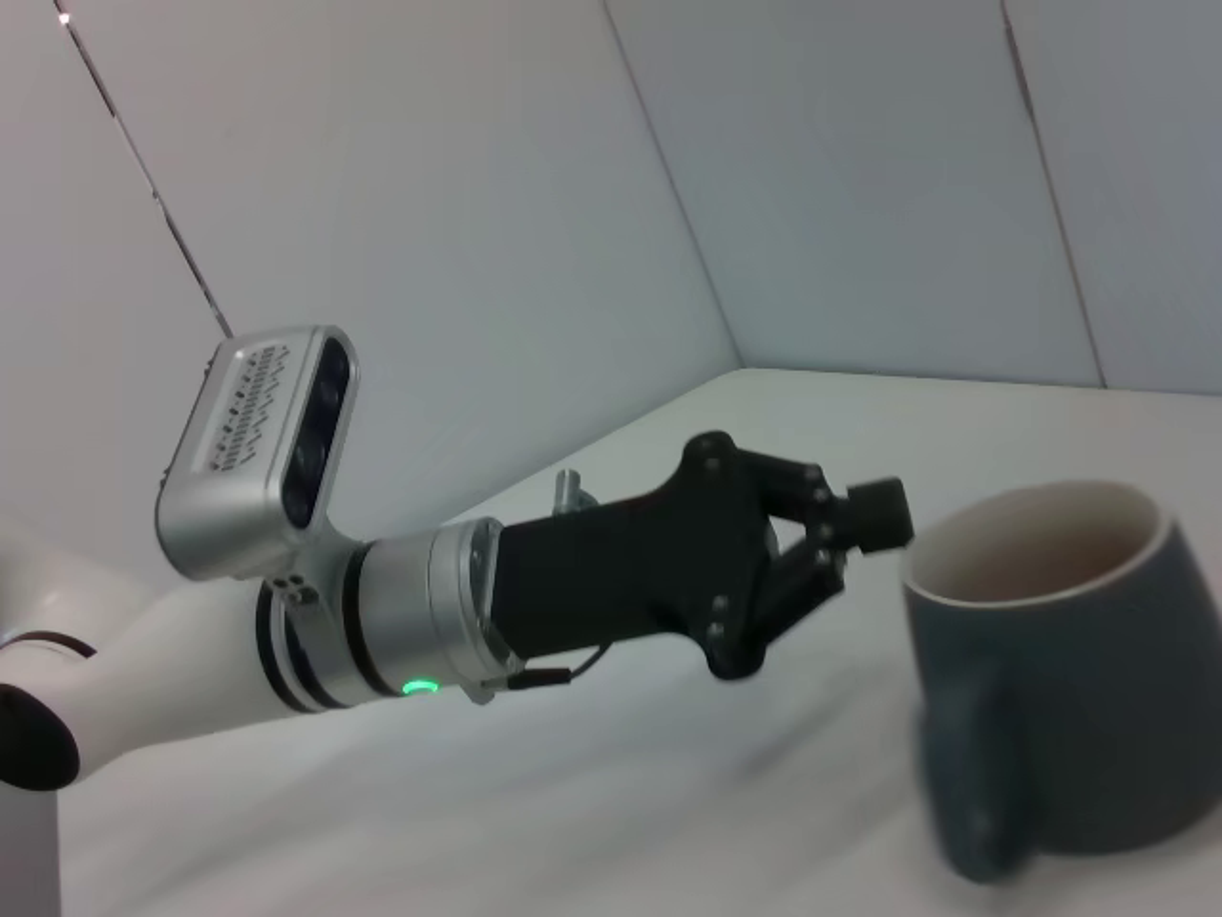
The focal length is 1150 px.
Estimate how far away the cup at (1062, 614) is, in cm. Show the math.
Actual size ≈ 11.2 cm
Opposite edges: (1047, 483), (1091, 855)
Size in the image = √((1091 - 1047)² + (855 - 483)²) = 375 px
Distance from the camera = focal length × actual size / size in the image = 1150 × 11.2 / 375 = 34.3 cm
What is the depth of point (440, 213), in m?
0.885
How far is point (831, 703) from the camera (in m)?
0.468
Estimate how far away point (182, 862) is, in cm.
54.9
